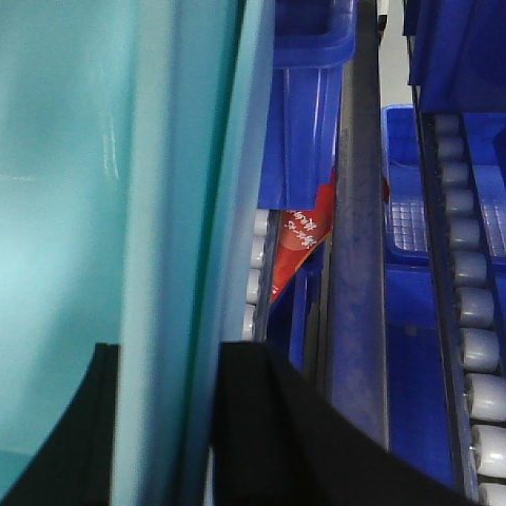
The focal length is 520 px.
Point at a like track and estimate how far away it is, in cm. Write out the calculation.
Location: (477, 315)
Edge pixels: (458, 307), (493, 307)
Apparent span = 493 − 458 = 35 px
True span ≈ 2.5 cm
Depth = focal length × true span ÷ apparent span = 520 × 2.5 ÷ 35 = 37.1 cm
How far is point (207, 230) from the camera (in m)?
0.101
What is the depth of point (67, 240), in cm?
20.9
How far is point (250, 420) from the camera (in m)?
0.087
